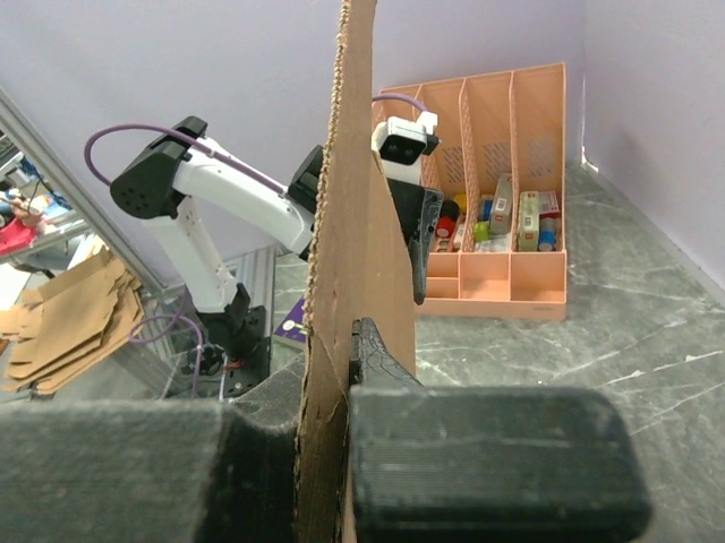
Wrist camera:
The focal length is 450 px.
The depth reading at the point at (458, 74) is 85.1 centimetres.
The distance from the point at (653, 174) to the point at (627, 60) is 19.6 centimetres.
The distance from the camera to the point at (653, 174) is 76.0 centimetres.
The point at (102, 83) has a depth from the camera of 77.9 centimetres.
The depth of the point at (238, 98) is 82.7 centimetres.
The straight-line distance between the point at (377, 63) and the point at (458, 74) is 15.8 centimetres.
